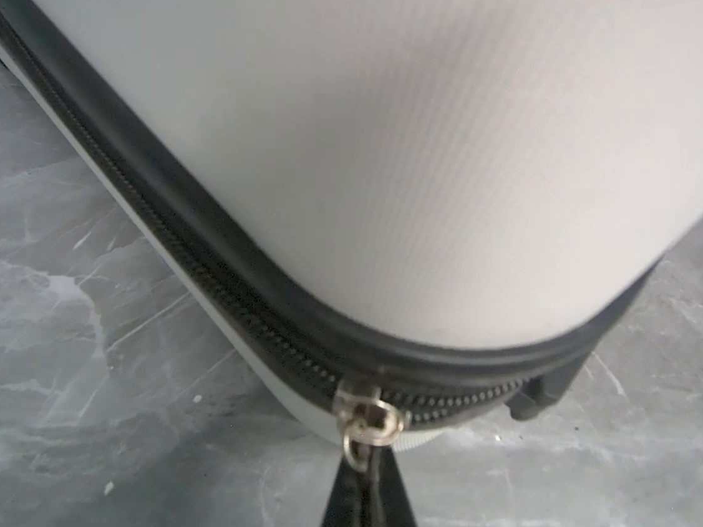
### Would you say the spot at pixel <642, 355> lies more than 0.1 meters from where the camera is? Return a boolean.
true

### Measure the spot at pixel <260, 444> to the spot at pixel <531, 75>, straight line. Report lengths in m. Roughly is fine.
It's about 0.17 meters.

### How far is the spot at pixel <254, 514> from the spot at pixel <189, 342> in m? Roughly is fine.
Around 0.08 meters.

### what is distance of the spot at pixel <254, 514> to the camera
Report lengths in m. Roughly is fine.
0.17 meters, roughly.

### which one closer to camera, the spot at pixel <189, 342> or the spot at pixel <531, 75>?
The spot at pixel <531, 75> is closer to the camera.

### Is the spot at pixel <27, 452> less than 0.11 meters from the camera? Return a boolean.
false

